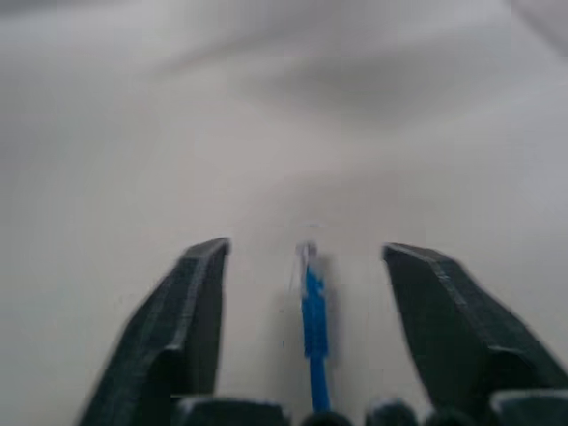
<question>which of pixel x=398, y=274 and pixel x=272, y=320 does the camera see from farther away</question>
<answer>Pixel x=272, y=320</answer>
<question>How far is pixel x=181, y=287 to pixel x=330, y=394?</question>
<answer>6.4 centimetres</answer>
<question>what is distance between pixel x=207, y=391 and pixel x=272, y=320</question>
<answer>4.8 centimetres</answer>
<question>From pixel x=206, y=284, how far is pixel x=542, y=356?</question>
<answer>6.3 centimetres</answer>
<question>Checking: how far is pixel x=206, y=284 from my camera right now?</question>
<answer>7.5 centimetres</answer>
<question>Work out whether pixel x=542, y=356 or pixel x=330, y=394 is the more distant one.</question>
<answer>Pixel x=330, y=394</answer>
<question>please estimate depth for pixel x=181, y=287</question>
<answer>7.0 centimetres</answer>
